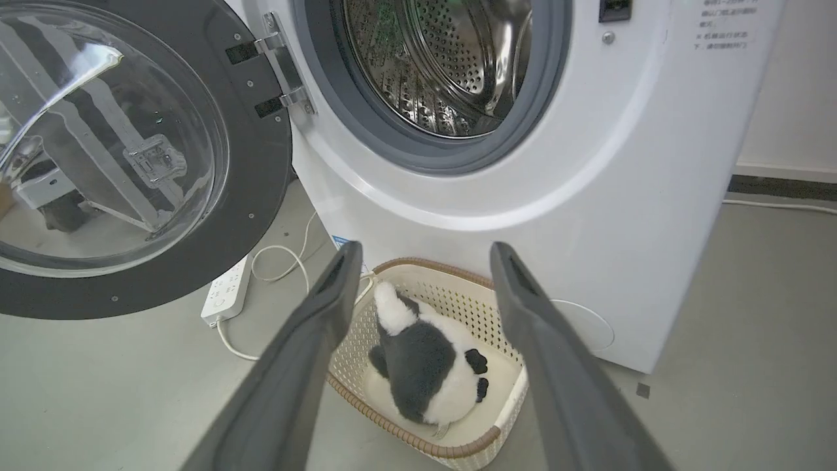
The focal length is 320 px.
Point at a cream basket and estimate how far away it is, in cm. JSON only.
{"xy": [458, 292], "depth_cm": 53.2}
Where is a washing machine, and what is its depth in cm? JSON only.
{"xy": [527, 123], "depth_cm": 32.9}
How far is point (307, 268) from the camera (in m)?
0.878
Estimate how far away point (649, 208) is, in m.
0.296
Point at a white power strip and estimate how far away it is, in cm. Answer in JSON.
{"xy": [227, 288], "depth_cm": 85.6}
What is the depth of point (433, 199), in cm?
47.7
